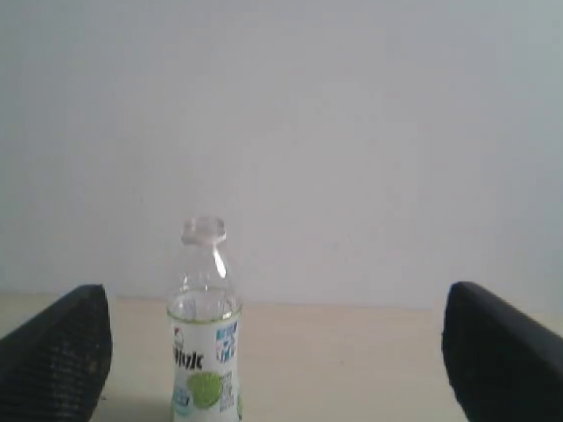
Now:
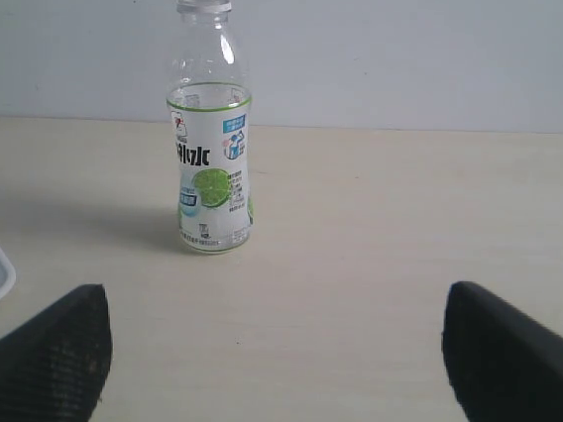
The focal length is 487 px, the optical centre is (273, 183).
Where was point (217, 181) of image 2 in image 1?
[209, 384]
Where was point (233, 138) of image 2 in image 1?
[225, 343]
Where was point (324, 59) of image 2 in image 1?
[308, 245]
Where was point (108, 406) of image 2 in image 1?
out of view
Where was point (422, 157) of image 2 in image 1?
[401, 337]
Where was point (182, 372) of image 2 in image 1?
out of view
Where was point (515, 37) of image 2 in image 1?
[473, 228]
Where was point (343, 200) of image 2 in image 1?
[327, 388]
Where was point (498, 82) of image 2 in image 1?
[463, 266]
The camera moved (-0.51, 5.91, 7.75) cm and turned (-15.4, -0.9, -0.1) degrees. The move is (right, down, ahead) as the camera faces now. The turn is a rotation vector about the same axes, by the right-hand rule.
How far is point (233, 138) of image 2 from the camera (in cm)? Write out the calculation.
Match in image 1: (225, 343)
Lens distortion: small
Corrected for the turn = (225, 343) rotated by (15.4, 0.9, 0.1) degrees = (235, 207)
Shift in y = 207 - 138 = 69 px
Pixels from centre = 207 - 183 = 24 px
Depth = (focal length * move down - pixels from centre * move ahead) / shift = (487 * 5.91 - 24 * 7.75) / 69 = (2878.17 - 186) / 69 = 2692.17 / 69 = 39.0 cm
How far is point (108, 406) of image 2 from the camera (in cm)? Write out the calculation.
Match in image 1: out of view, so can't triangulate
Depth ≈ 31.3 cm
